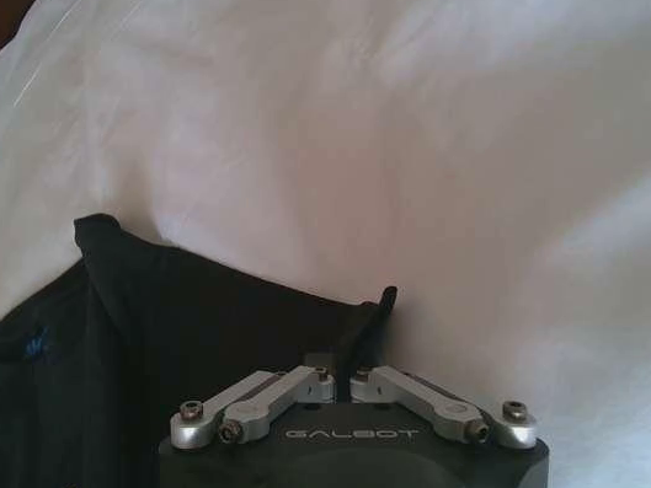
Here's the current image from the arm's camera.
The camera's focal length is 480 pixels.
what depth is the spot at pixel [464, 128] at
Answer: The camera is 20.7 cm from the spot at pixel [464, 128].
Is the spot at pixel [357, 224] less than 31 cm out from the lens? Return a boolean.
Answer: true
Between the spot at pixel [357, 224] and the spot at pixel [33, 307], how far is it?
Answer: Roughly 32.5 cm in a straight line.
